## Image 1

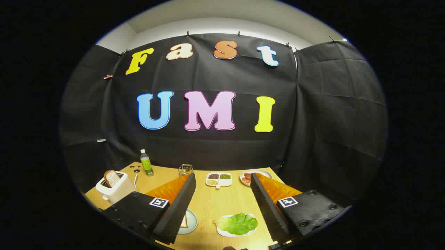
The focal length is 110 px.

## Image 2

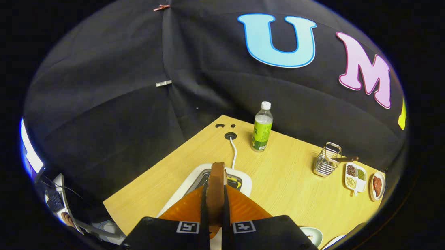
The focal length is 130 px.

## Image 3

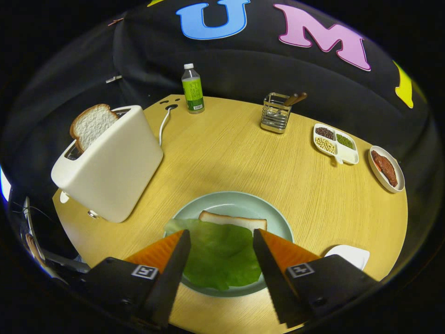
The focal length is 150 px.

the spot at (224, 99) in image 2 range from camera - 29.7 in
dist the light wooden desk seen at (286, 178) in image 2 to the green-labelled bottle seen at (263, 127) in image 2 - 8.5 in
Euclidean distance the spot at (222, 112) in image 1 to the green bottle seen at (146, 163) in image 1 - 25.9 in
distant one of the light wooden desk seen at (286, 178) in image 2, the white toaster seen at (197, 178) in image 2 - the light wooden desk
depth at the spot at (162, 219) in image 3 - 9.7 in
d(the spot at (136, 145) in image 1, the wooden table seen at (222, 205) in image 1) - 34.3 in
